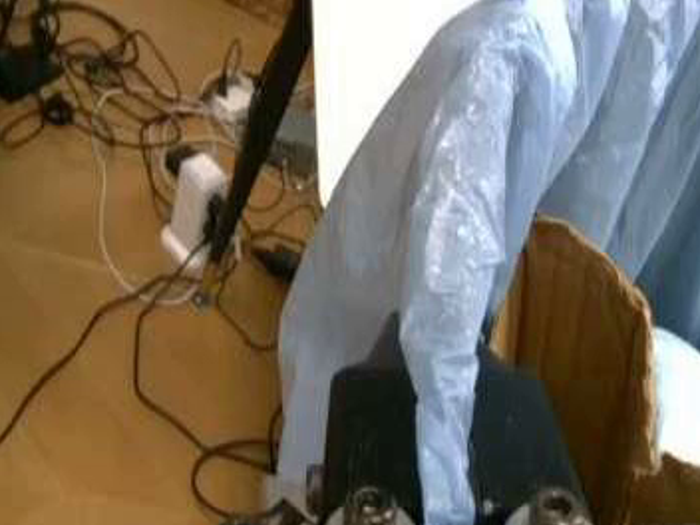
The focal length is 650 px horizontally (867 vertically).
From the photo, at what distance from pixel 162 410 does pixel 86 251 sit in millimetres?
324

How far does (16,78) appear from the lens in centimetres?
149.8

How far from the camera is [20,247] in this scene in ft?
4.12

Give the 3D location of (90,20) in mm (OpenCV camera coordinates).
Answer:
(-677, -470, 1776)

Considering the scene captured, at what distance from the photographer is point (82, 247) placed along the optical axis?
4.306 feet

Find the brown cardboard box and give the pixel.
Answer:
(593,366)

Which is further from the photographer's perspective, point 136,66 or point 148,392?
point 136,66

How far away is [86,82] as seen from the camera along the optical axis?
5.309 ft

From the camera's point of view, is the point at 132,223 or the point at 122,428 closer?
the point at 122,428

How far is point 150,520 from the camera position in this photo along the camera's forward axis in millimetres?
1027

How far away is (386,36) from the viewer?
0.43 metres

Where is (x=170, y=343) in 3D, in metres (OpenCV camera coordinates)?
(-0.344, 0.119, 1.253)

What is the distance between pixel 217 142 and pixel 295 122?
20.7 centimetres

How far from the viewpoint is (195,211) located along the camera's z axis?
1338 mm

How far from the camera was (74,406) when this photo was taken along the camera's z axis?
1097 millimetres

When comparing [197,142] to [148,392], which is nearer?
[148,392]

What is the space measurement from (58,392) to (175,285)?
310 mm

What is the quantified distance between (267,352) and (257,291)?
0.453 ft
